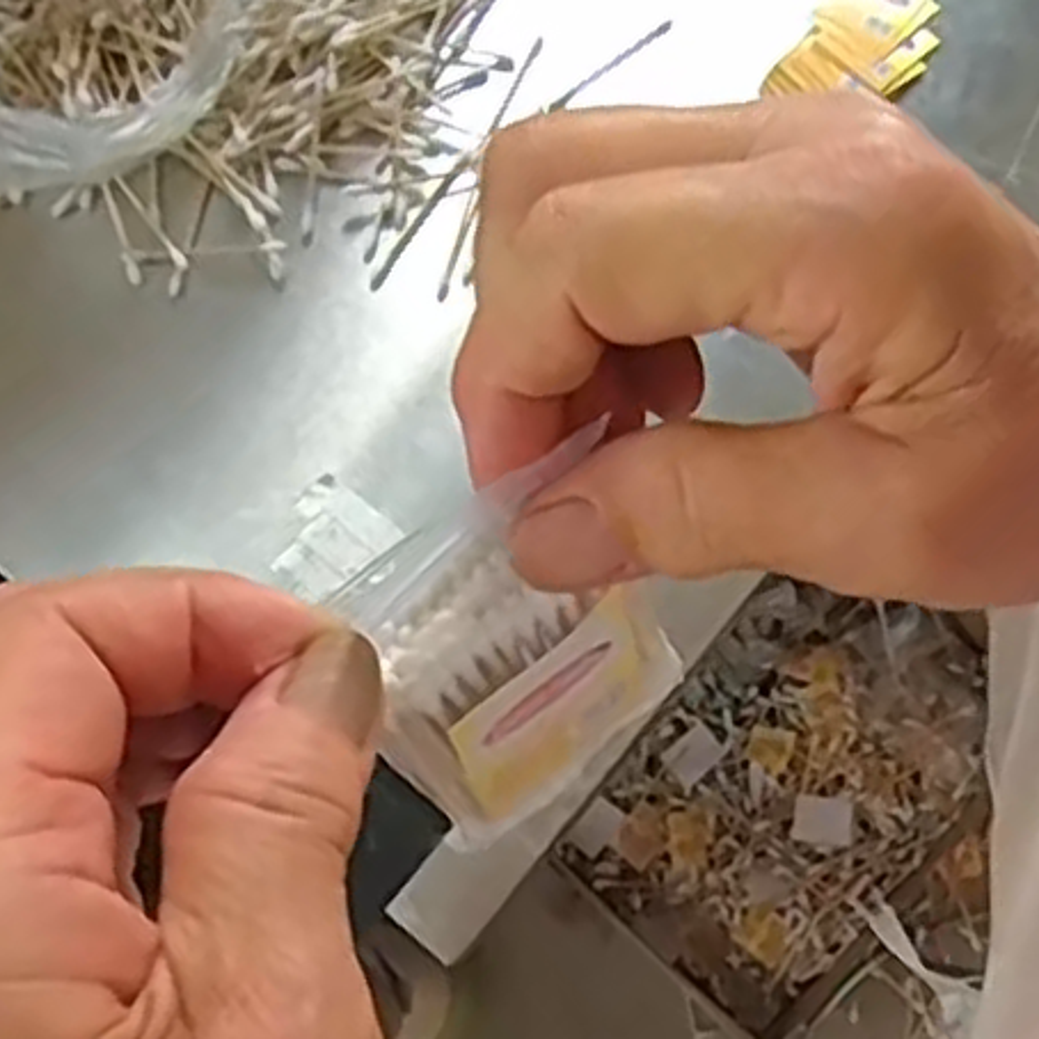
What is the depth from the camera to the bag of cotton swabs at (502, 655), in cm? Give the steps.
Edge pixels: (601, 419), (472, 840)
True size across the view: about 7.8 cm
Apparent size = sqrt((601 - 472)^2 + (840 - 419)^2) = 440 px
Focal length: about 1360 px
Distance from the camera = focal length * true size / apparent size = 1360 * 7.8 / 440 = 24.1 cm
